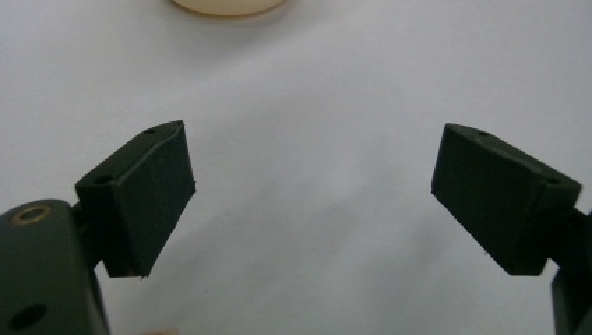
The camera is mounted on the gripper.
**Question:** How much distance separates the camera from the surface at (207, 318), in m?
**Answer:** It's about 0.106 meters away.

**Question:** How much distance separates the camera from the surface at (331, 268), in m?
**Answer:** It's about 0.117 meters away.

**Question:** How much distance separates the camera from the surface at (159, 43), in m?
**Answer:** It's about 0.176 meters away.

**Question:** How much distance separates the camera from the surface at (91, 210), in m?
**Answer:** It's about 0.064 meters away.

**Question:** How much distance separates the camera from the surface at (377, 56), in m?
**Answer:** It's about 0.178 meters away.

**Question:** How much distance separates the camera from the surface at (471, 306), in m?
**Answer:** It's about 0.112 meters away.

